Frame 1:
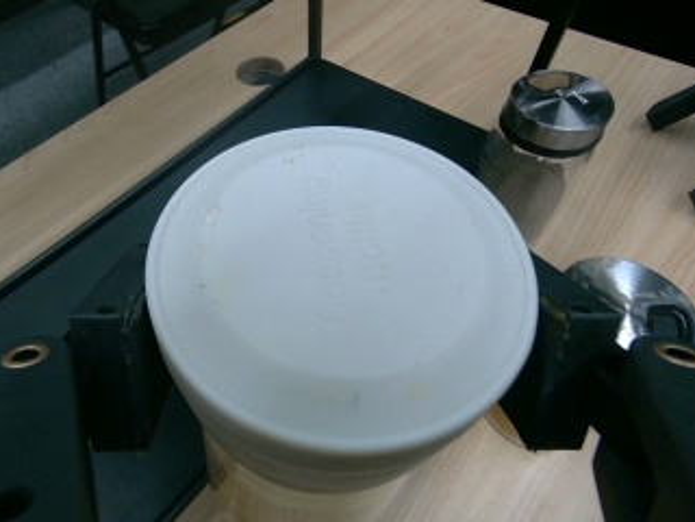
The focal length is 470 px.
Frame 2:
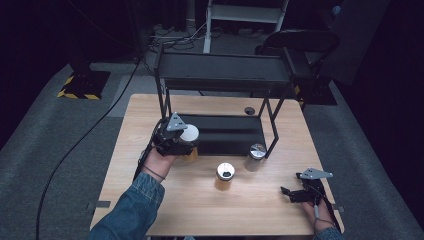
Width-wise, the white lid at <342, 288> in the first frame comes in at 0.065 metres.
